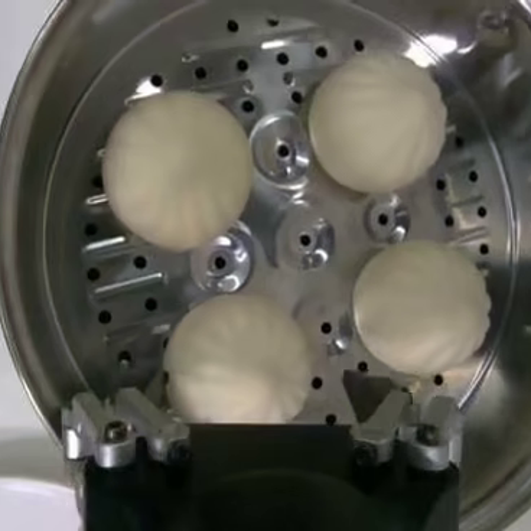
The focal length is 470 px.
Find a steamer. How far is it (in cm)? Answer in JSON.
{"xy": [13, 246], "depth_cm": 17.5}
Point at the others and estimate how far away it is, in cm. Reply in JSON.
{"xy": [178, 170], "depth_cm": 20.6}
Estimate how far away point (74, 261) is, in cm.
24.0
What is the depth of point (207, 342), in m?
0.234
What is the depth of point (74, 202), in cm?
23.9
